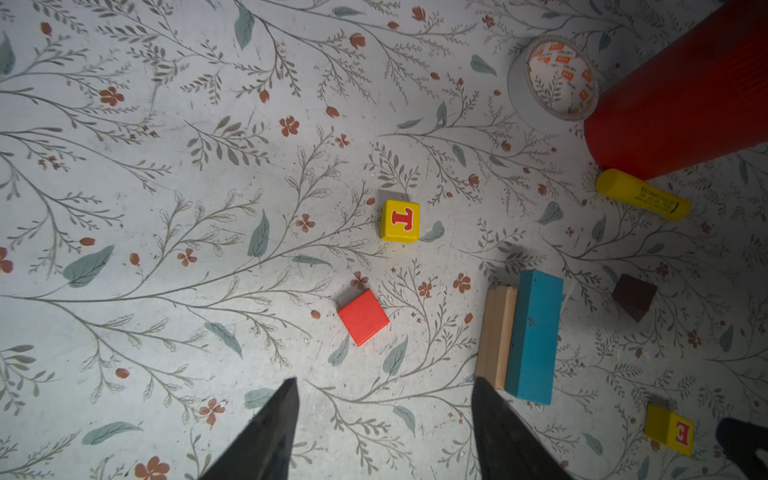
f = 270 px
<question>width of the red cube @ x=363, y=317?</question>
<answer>3.0 cm</answer>
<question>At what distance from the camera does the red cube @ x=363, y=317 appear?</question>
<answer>20.7 cm</answer>
